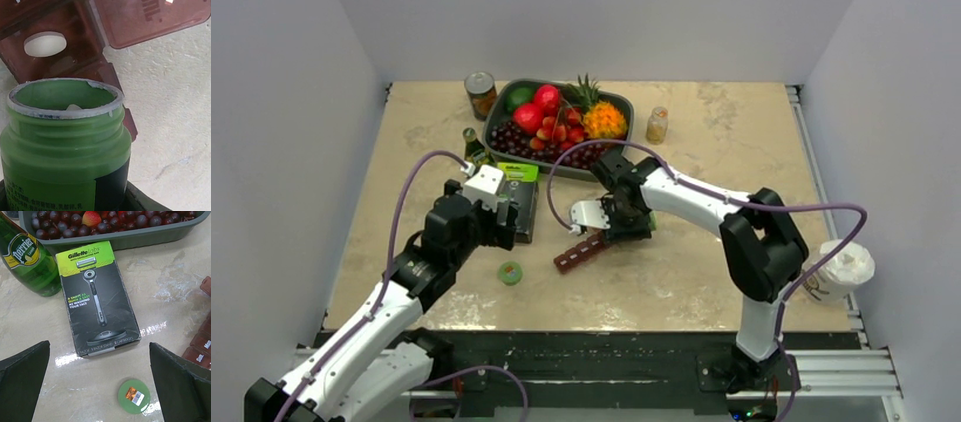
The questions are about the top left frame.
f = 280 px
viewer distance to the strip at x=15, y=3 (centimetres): 9
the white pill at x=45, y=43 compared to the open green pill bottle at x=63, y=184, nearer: open green pill bottle
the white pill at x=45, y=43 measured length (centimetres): 2
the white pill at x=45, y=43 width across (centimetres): 1
